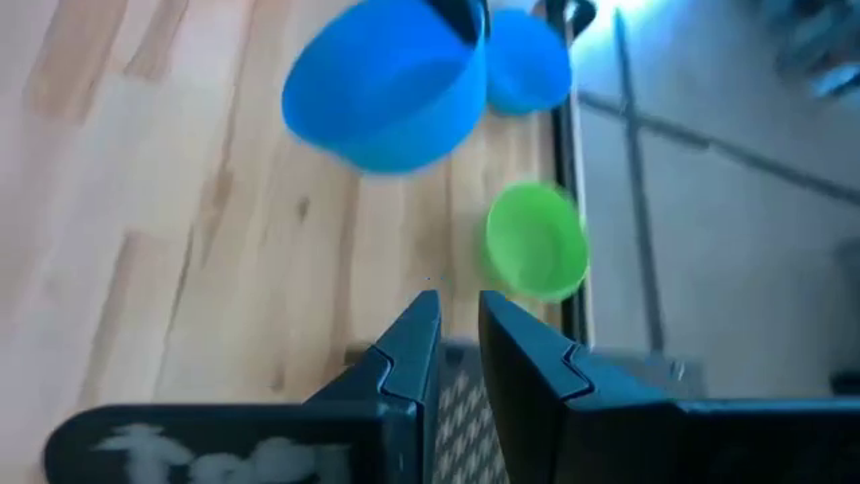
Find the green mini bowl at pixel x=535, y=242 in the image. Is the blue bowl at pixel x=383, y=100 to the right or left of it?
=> left
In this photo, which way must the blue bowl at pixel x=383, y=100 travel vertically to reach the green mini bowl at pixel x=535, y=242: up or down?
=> down
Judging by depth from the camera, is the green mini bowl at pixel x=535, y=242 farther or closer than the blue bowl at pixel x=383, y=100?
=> farther
